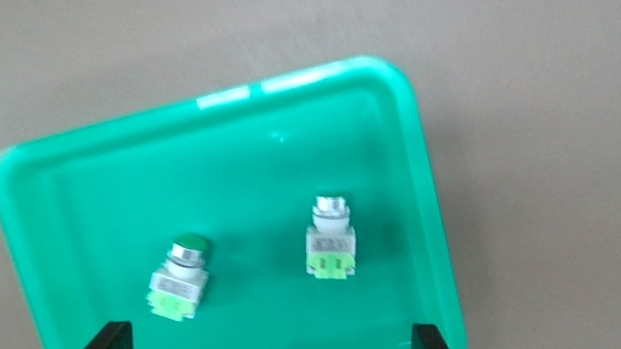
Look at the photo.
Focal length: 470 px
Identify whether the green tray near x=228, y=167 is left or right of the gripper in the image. Left.
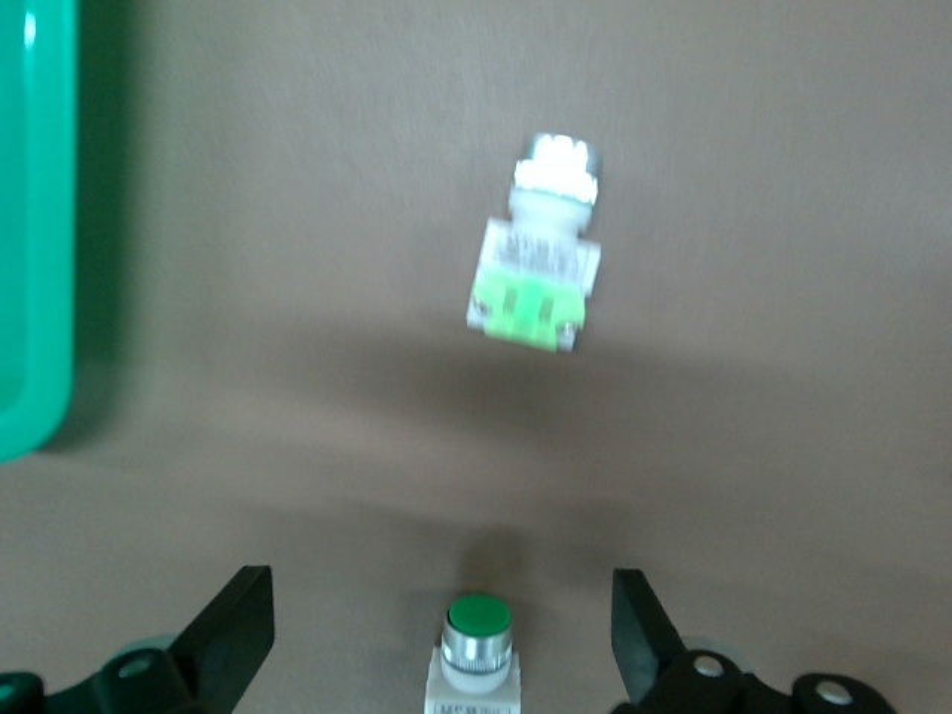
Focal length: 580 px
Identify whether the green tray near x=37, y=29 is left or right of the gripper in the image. Left.
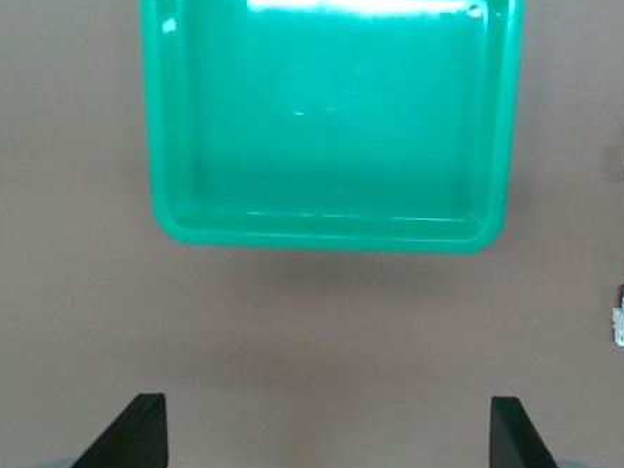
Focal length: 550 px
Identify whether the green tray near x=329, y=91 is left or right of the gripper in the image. Left.
